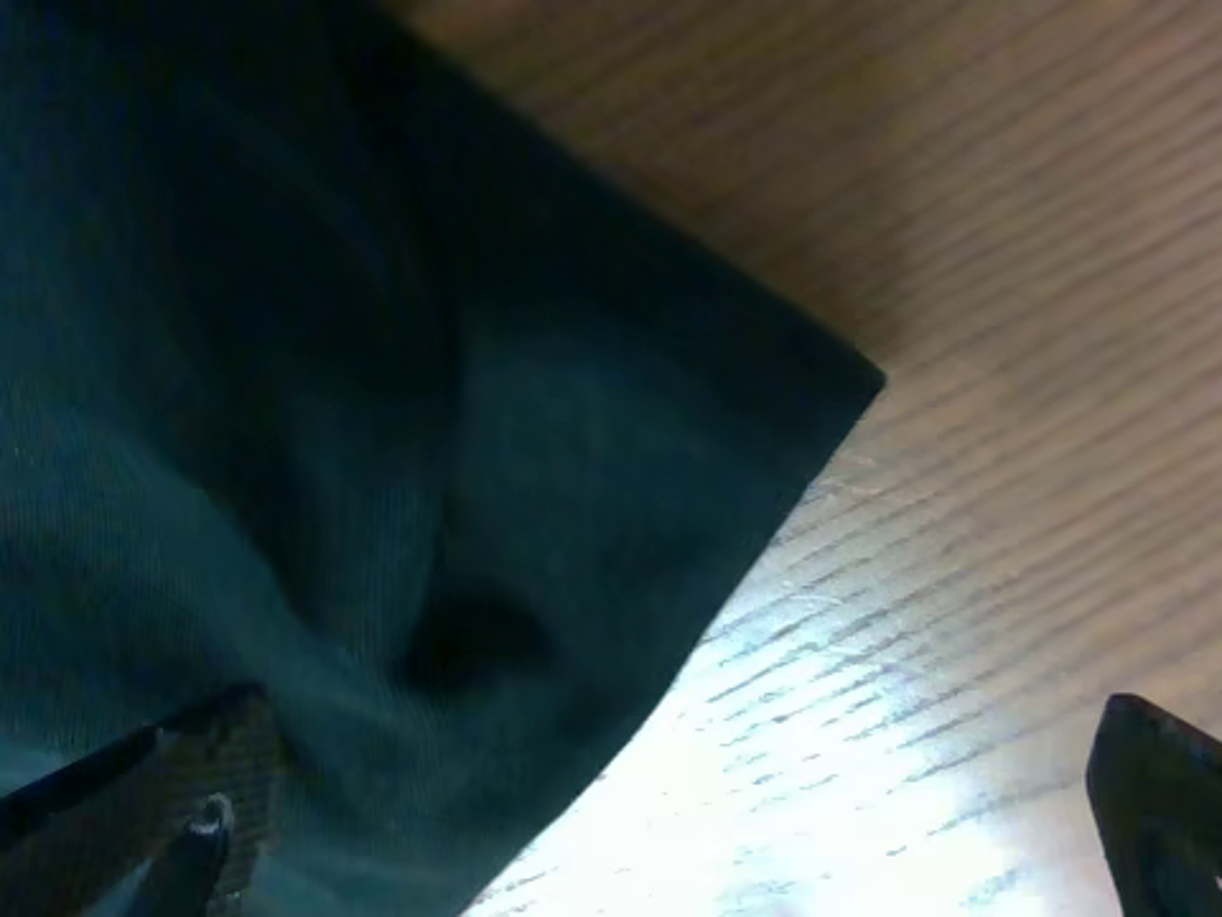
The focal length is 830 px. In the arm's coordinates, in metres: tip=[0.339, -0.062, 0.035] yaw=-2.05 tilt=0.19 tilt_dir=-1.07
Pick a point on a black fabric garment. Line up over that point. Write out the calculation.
Black fabric garment: at (362, 434)
Where the gripper would land: (657, 593)
Offset right in the image ≈ -0.044 m
Offset up in the image ≈ 0.029 m
Image right, in the arm's axes = (cos(yaw), sin(yaw)) = (cos(-2.05), sin(-2.05)) = (-0.461, -0.887)
Image up, in the arm's axes = (-sin(yaw), cos(yaw)) = (0.887, -0.461)
Move = offset right · image right + offset up · image up = -0.044 · (-0.461, -0.887) + 0.029 · (0.887, -0.461) = (0.046, 0.026) m
Goal = tip + move = (0.339, -0.062) + (0.046, 0.026) = (0.385, -0.036) m
Distance to move = √(0.046² + 0.026²) = 0.053 m
Lined up to begin with (within 0.02 m)? 0.053 ≥ 0.02, so no
